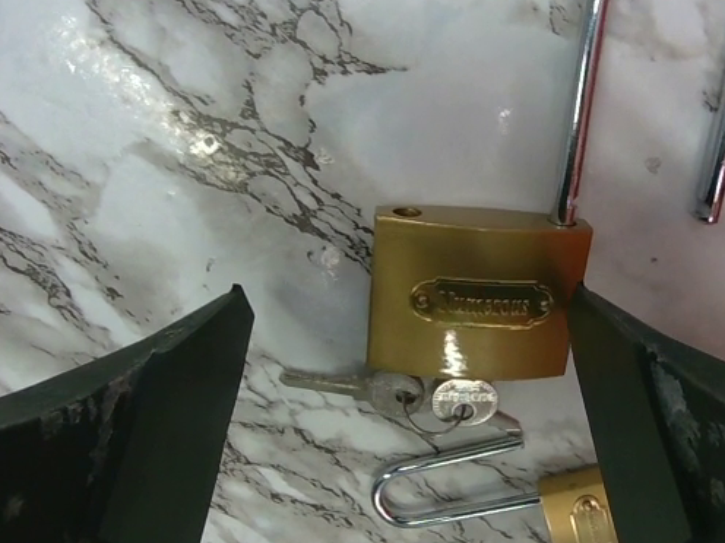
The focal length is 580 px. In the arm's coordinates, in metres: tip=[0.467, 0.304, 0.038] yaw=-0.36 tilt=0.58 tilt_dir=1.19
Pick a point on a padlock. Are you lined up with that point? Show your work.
Padlock: at (474, 285)
Spot straight below the gripper: (407, 302)
Gap right in the image: about 0.017 m
Gap up in the image: about 0.004 m
Image right, in the arm's axes = (cos(yaw), sin(yaw)) = (cos(-0.36), sin(-0.36)) = (0.936, -0.352)
Image up, in the arm's axes = (-sin(yaw), cos(yaw)) = (0.352, 0.936)
Move = gap right * image right + gap up * image up = 0.017 * (0.936, -0.352) + 0.004 * (0.352, 0.936) = (0.017, -0.002) m
Goal = tip + move = (0.467, 0.304) + (0.017, -0.002) = (0.484, 0.302) m
Length of the move = sqrt(0.017^2 + (-0.002)^2) = 0.017 m
Lined up (within 0.02 m)? 0.017 < 0.02, so yes
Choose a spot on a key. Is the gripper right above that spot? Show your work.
Key: at (395, 394)
Spot straight below the gripper: (407, 302)
Gap right in the image: about -0.004 m
Gap up in the image: about -0.031 m
Image right, in the arm's axes = (cos(yaw), sin(yaw)) = (cos(-0.36), sin(-0.36)) = (0.936, -0.352)
Image up, in the arm's axes = (-sin(yaw), cos(yaw)) = (0.352, 0.936)
Move = gap right * image right + gap up * image up = -0.004 * (0.936, -0.352) + (-0.031) * (0.352, 0.936) = (-0.015, -0.028) m
Goal = tip + move = (0.467, 0.304) + (-0.015, -0.028) = (0.452, 0.276) m
Length of the move = sqrt((-0.015)^2 + (-0.028)^2) = 0.032 m
Lined up (within 0.02 m)? 0.032 >= 0.02, so no
